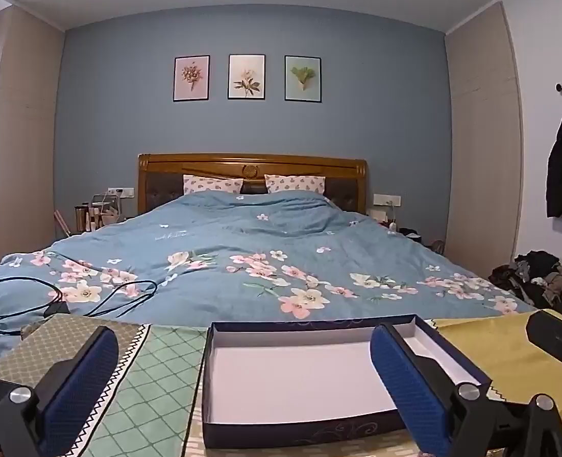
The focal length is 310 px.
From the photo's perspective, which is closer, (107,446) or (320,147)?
(107,446)

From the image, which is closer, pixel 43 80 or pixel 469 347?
pixel 469 347

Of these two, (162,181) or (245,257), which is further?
(162,181)

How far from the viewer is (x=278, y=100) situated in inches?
93.51

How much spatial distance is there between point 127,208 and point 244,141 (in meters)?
1.132

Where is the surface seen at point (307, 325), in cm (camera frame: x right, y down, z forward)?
(3.7, 12.7, 40.5)

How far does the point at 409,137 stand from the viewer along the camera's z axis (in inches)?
97.62

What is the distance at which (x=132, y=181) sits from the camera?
7.877 feet

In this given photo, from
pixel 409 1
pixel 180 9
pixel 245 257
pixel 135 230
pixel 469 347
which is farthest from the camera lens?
pixel 180 9

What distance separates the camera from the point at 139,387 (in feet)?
0.897

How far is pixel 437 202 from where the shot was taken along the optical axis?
8.487 feet

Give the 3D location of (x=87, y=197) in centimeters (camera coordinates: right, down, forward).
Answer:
(-170.2, -28.6, 239.5)

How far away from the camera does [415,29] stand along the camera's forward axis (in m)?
2.322

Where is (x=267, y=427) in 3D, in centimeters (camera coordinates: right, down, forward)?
(-0.7, 15.6, 21.2)

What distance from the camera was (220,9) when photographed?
2.215 metres

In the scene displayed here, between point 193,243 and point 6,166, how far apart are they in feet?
6.351

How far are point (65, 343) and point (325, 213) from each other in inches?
70.55

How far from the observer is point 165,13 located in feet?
7.161

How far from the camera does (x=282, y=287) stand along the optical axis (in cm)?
74.8

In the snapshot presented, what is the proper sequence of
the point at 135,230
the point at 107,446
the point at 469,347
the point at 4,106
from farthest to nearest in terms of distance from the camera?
the point at 4,106 → the point at 135,230 → the point at 469,347 → the point at 107,446

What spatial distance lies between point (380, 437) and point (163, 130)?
8.420 ft

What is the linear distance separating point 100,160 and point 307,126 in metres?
1.777

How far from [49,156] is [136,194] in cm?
98.3
